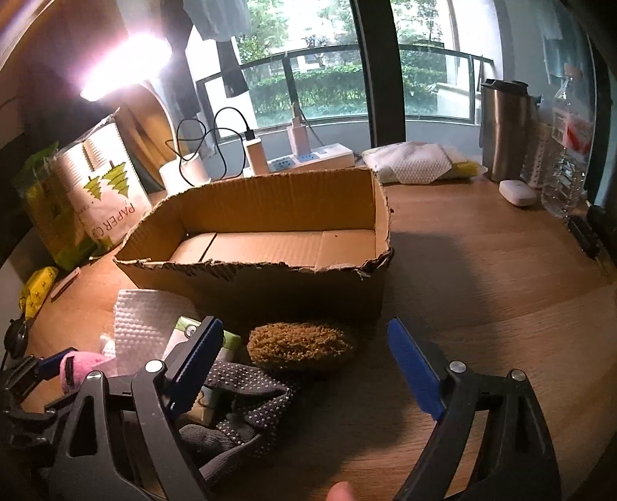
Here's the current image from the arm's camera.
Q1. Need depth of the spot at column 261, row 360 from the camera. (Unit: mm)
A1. 119 millimetres

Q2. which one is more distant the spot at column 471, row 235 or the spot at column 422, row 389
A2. The spot at column 471, row 235

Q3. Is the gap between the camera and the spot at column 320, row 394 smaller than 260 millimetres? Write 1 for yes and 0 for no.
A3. 1

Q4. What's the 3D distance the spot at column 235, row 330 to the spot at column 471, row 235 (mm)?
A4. 254 millimetres

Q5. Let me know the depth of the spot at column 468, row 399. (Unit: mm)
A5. 49 millimetres

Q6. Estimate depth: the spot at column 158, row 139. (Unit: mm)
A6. 384 millimetres

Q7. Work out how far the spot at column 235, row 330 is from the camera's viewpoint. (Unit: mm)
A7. 183 millimetres

